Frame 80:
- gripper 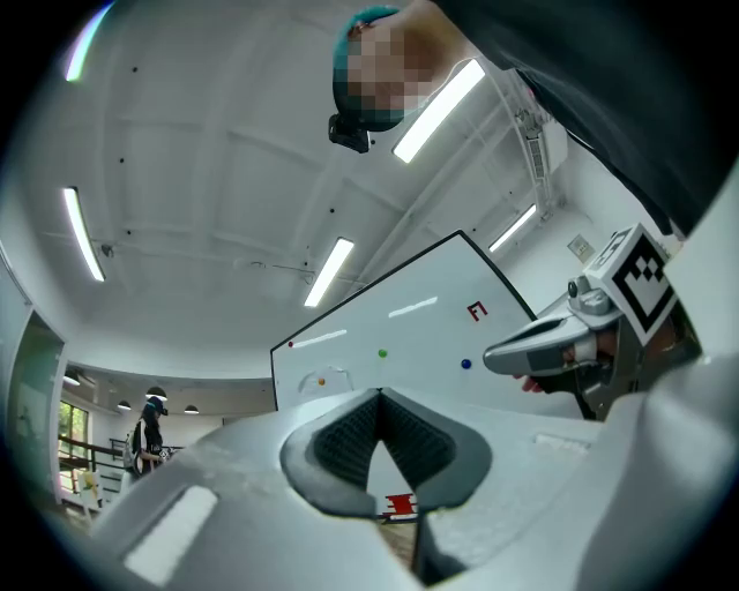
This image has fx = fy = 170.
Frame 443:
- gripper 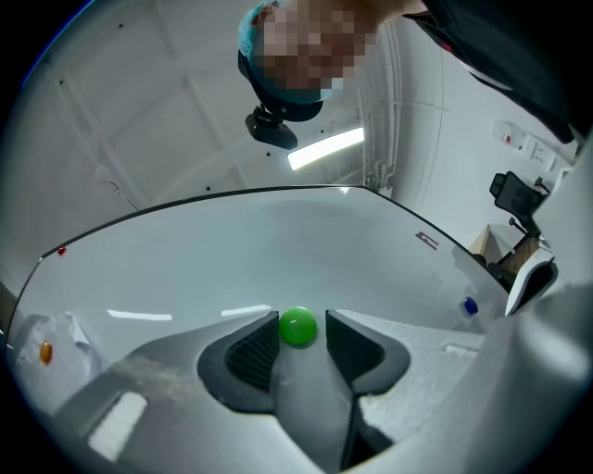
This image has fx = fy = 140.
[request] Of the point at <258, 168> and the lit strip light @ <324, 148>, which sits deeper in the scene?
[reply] The point at <258, 168>.
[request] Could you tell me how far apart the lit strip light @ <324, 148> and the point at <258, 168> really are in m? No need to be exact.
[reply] 1.1 meters.
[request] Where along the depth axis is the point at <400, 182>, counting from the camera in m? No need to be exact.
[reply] 2.6 meters.
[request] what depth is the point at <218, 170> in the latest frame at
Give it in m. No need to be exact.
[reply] 1.8 meters.
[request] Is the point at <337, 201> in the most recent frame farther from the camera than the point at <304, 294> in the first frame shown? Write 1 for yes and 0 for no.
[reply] 0
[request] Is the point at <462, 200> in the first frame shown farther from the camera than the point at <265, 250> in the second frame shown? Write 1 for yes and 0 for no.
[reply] 1
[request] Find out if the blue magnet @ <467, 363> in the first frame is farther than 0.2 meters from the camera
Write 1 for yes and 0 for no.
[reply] 1
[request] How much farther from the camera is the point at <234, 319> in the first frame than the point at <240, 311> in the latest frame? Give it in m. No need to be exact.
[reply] 2.7 meters.
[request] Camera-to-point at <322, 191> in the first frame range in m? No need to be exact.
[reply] 2.1 meters.
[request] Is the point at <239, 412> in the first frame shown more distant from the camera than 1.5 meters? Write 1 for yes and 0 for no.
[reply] 1
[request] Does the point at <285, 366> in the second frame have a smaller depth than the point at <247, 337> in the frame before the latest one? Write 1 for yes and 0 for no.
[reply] 1
